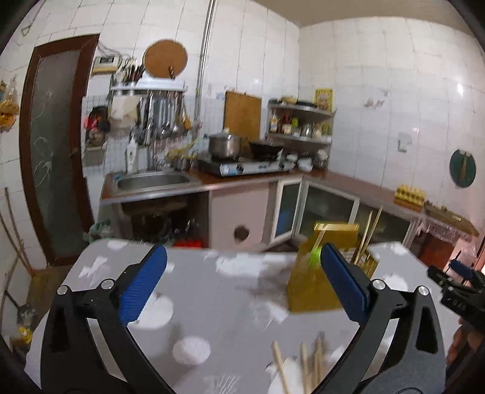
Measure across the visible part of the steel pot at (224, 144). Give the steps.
True size: about 23.2 cm
Edges: (208, 146), (240, 146)
Size in pixels = 240 - 208 = 32 px
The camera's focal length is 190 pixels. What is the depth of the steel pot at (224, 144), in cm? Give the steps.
Depth = focal length * true size / size in pixels = 190 * 23.2 / 32 = 137.8 cm
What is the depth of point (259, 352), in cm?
22.2
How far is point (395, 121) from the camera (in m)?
1.250
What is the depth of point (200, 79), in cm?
134.2
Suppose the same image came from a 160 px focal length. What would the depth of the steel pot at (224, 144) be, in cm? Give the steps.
Depth = focal length * true size / size in pixels = 160 * 23.2 / 32 = 116.0 cm
